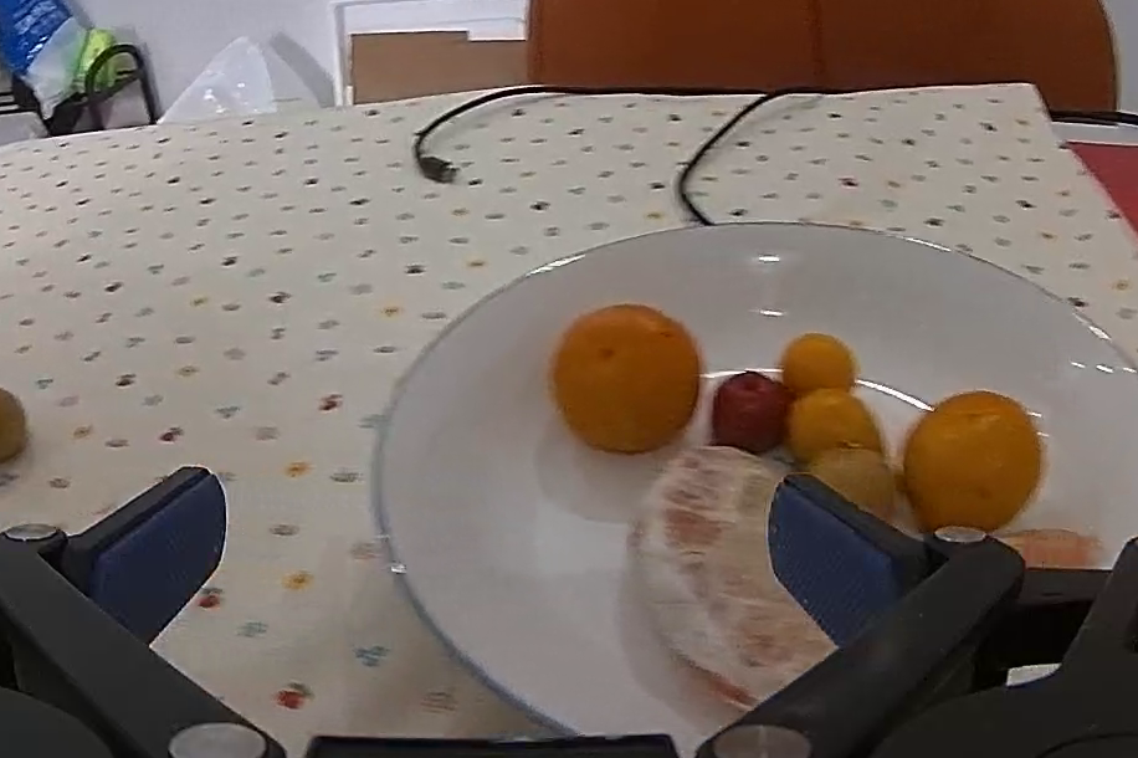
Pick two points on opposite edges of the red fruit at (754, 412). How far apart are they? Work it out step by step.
True span ≈ 2.1 cm
Opposite edges: (712, 402), (785, 420)
Apparent span = √((785 − 712)² + (420 − 402)²) = 75 px
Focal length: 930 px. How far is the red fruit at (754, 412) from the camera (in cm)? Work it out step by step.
Depth = focal length × true span / apparent span = 930 × 2.1 / 75 = 26.0 cm
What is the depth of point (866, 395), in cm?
26.7
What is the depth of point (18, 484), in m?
0.281
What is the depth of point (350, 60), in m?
1.780
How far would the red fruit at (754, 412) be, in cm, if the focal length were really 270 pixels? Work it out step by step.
Depth = focal length × true span / apparent span = 270 × 2.1 / 75 = 7.6 cm
